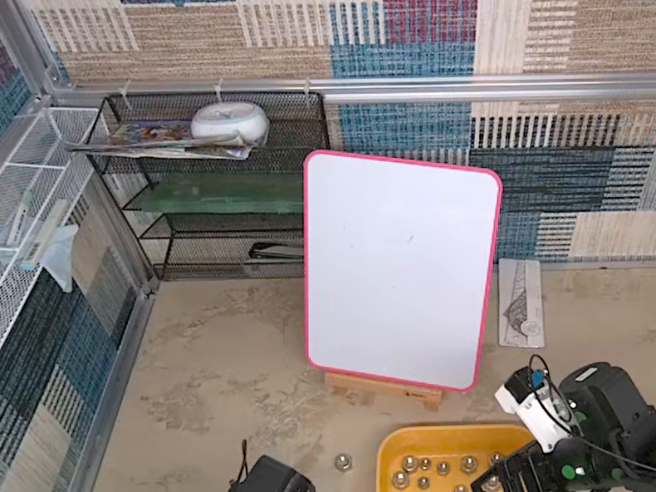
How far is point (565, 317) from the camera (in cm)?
115.5
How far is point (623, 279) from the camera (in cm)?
121.7
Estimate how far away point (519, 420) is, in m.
0.698
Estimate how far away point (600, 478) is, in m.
0.638
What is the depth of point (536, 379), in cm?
68.7
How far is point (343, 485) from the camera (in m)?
0.950
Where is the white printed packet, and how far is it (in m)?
(521, 277), 1.204 m
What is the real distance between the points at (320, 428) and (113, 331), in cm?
46.0
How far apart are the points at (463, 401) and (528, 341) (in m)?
0.170
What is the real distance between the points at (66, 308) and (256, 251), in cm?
31.3
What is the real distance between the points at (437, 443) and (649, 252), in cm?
61.0
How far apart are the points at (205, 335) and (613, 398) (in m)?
0.796
